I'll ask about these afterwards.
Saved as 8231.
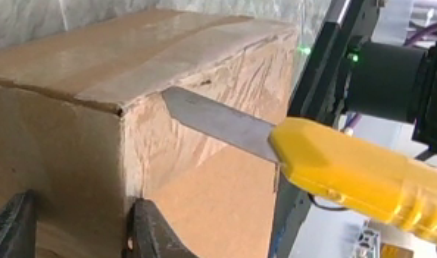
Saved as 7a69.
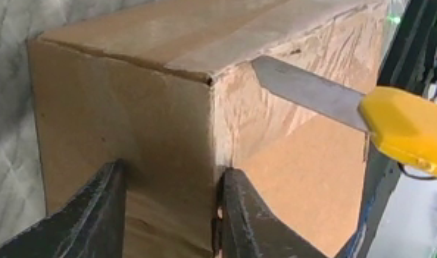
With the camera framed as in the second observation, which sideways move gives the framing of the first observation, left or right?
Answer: right
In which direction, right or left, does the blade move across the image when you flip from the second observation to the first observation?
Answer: left
